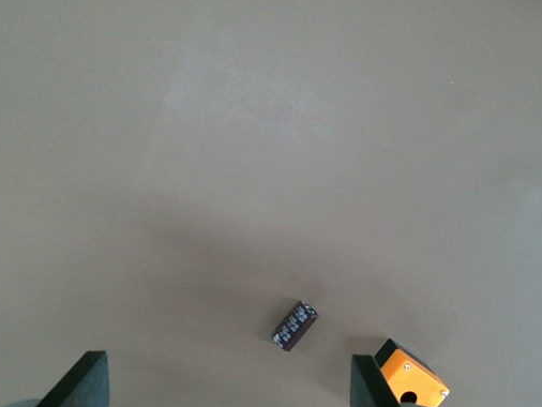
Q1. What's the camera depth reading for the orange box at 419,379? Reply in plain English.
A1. The range from the camera to the orange box at 419,379 is 50 cm.

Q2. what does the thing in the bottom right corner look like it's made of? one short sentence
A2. it looks like hard plastic with a couple of small metal screws.

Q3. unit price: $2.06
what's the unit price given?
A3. it's $2.06

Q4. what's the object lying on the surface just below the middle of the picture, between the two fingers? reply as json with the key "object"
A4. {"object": "small dark cylinder-like piece with white printing"}

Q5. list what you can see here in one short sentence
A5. there's a small dark piece with white printing, an orange and black block, and two dark gripper fingers over a plain greyish surface.

